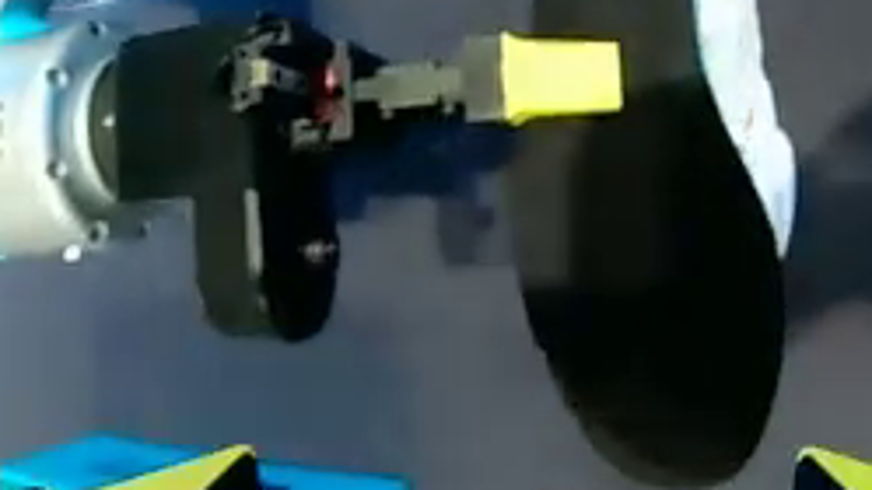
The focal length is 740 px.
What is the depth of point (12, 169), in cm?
23.3
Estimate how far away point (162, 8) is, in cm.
60.7
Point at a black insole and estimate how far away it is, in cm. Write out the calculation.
Pixel: (642, 225)
Endpoints: (511, 163), (719, 116)
Size in pixels = √((719 − 511)² + (163 − 116)²) = 213 px
Real size ≈ 7.1 cm
Distance from the camera = focal length × real size / size in pixels = 740 × 7.1 / 213 = 24.7 cm
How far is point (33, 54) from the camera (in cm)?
24.4
